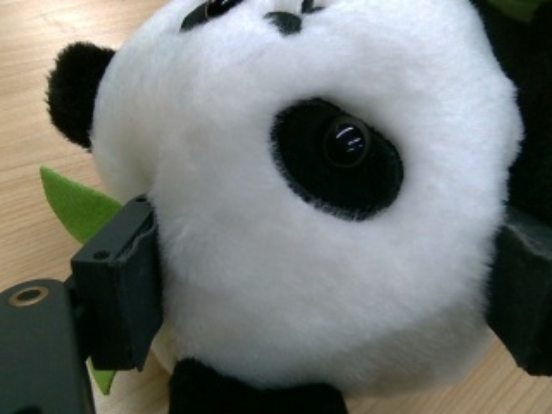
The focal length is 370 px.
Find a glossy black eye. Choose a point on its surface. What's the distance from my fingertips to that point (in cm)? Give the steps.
Where the fingertips would meet: at (308, 228), depth: about 11.2 cm
Glossy black eye: at (338, 161), depth: about 7.0 cm
Ahead = object depth - fingertip depth = 7.0 - 11.2 = -4.2 cm
Right of the fingertips: about 0.2 cm
Down from the fingertips: about -1.5 cm
Distance = sqrt(ahead^2 + right^2 + down^2) = sqrt((-4.2)^2 + 0.2^2 + (-1.5)^2) = 4.5 cm
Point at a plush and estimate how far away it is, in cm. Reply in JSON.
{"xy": [307, 123], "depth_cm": 7.0}
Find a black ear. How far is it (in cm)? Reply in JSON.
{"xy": [81, 61], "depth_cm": 9.4}
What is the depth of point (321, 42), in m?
0.068
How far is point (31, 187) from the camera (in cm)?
16.0
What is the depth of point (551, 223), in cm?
7.7
